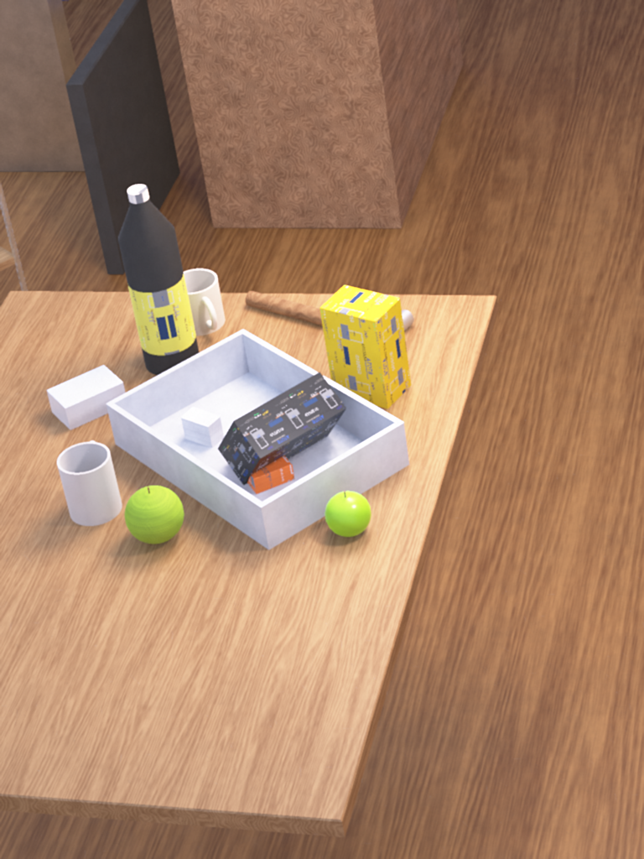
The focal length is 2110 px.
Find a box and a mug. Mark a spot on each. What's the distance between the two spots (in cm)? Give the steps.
Box: at (366, 345), depth ≈ 311.6 cm
Mug: at (90, 483), depth ≈ 298.6 cm
Offset across the image ≈ 44.2 cm
Depth offset = 311.6 − 298.6 = 13.0 cm
Total distance = √(offset across the image² + depth offset²) = √(44.2² + 13.0²) = 46.1 cm
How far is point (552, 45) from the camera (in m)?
5.871
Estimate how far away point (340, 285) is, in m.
4.982
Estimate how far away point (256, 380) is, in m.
3.273
